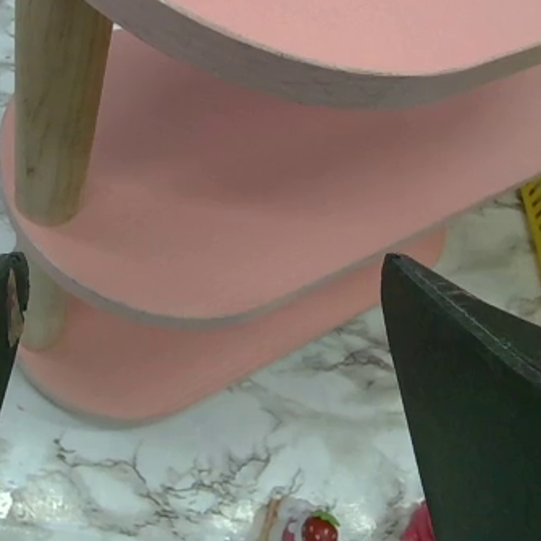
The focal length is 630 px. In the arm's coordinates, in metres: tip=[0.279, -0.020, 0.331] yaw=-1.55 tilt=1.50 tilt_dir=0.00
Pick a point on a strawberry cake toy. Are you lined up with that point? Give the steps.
Strawberry cake toy: pixel (301, 533)
Where the gripper would land, going straight down: (83, 500)
Offset right in the image ≈ 0.125 m
Offset up in the image ≈ -0.022 m
Image right, in the arm's axes = (cos(yaw), sin(yaw)) = (cos(-1.55), sin(-1.55)) = (0.021, -1.000)
Image up, in the arm's axes = (-sin(yaw), cos(yaw)) = (1.000, 0.021)
Move = offset right × image right + offset up × image up = 0.125 × (0.021, -1.000) + (-0.022) × (1.000, 0.021) = (-0.019, -0.125) m
Target = tip + move = (0.279, -0.020) + (-0.019, -0.125) = (0.260, -0.145) m
Length of the move = √((-0.019)² + (-0.125)²) = 0.126 m
Lined up (within 0.02 m)? 0.126 ≥ 0.02, so no
